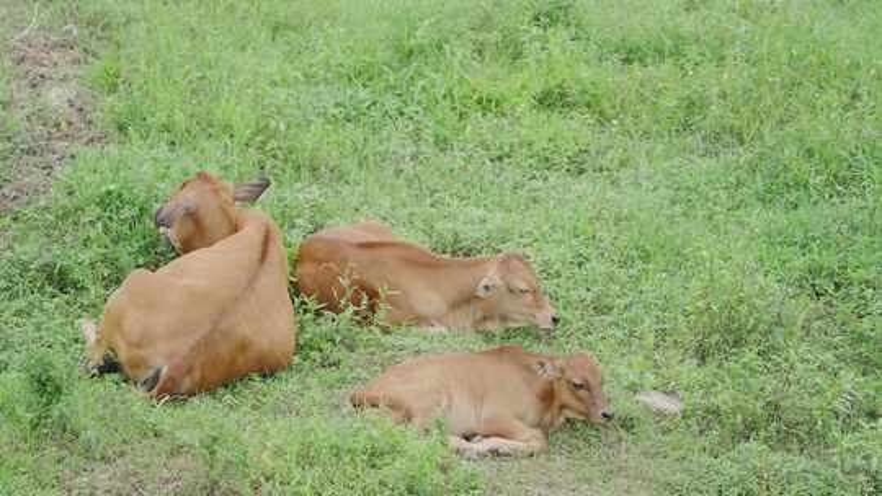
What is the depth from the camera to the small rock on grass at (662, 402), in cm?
1782.8
